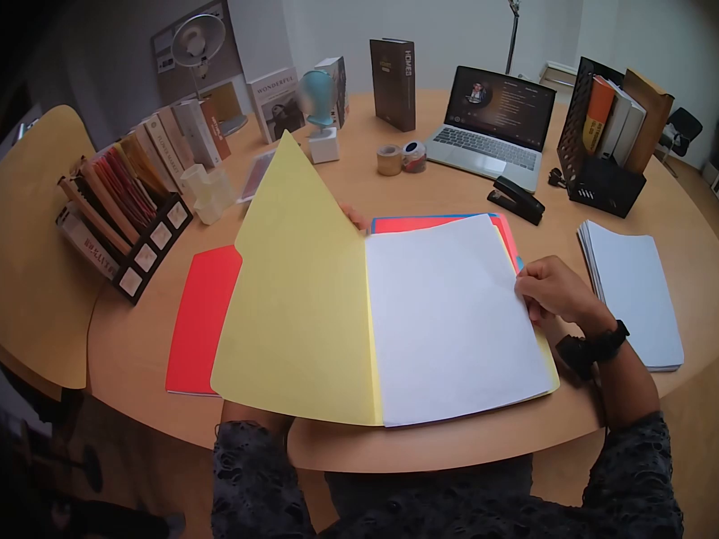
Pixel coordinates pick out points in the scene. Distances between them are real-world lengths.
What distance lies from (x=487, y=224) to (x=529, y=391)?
0.884 feet

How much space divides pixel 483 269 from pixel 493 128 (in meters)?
0.527

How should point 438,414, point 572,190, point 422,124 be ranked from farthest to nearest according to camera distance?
point 422,124
point 572,190
point 438,414

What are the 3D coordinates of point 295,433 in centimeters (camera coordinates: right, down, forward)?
(-8.7, 20.5, 30.0)

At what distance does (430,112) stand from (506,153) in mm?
264

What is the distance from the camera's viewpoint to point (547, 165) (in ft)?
1.869

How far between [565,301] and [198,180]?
0.722 meters

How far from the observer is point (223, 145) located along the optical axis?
768mm

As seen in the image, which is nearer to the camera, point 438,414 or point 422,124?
point 438,414

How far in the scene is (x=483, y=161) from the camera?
4.380 feet

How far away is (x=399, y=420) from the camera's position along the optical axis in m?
0.278

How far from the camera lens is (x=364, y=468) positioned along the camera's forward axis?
0.294 metres

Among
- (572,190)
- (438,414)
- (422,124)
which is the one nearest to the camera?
(438,414)

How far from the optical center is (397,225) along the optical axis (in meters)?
0.458

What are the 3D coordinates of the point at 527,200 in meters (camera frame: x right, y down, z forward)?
(0.316, -0.134, 0.445)

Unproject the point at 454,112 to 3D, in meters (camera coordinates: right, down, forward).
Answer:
(0.268, -0.468, 0.688)

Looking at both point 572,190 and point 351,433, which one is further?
point 572,190

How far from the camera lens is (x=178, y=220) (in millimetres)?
584

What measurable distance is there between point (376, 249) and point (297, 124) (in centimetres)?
63.2

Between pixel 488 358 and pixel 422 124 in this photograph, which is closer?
pixel 488 358

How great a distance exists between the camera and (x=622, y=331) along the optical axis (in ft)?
0.704

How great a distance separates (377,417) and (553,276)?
0.893ft

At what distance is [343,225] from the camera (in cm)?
40.1
